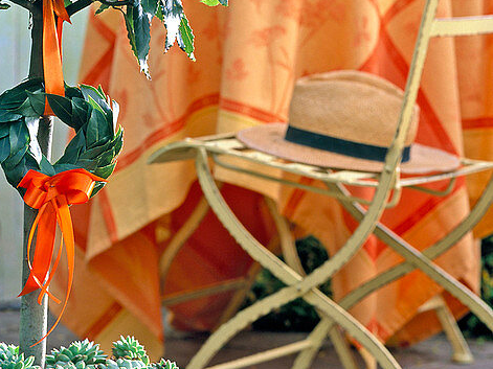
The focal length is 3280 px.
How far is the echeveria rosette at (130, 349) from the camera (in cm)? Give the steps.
Opposite edges: (111, 351), (149, 356)
Real size ≈ 3.8 cm
Apparent size = √((149 - 111)² + (356 - 351)²) = 38 px
Distance from the camera = focal length · real size / apparent size = 3280 · 3.8 / 38 = 328.0 cm
